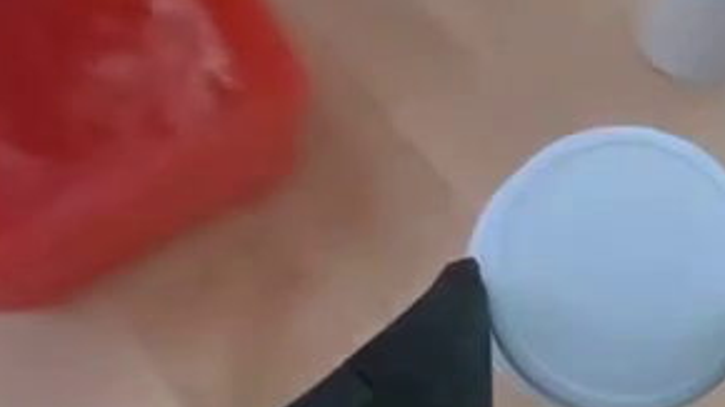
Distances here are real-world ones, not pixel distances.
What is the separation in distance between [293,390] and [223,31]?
11.7cm

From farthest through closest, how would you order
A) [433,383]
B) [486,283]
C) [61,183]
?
[61,183] → [486,283] → [433,383]

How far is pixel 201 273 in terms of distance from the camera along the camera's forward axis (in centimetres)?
24.9

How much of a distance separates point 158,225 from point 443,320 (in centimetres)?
15.7

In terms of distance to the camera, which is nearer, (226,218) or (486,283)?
(486,283)

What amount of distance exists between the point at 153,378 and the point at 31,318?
0.134ft

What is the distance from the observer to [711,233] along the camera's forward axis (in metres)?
0.09

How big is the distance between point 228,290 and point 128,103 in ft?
0.23

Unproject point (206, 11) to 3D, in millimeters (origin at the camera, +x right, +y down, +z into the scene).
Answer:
(-49, -63, 280)

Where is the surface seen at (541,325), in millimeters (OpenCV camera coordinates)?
(21, 14, 93)

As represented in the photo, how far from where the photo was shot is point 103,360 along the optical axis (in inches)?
9.61

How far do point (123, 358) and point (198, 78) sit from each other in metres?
0.09

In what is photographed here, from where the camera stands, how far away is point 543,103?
250 millimetres

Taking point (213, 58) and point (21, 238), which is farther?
point (213, 58)

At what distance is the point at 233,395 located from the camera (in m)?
0.23

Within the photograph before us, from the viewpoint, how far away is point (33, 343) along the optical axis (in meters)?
0.25

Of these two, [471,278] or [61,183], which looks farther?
[61,183]

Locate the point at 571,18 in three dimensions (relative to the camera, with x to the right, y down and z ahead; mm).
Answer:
(69, -61, 259)

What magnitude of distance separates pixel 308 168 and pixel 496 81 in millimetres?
64

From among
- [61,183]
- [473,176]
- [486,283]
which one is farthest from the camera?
[61,183]

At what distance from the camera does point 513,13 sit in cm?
26.3

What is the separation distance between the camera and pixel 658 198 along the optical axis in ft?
0.30

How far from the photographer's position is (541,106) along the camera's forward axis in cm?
24.9
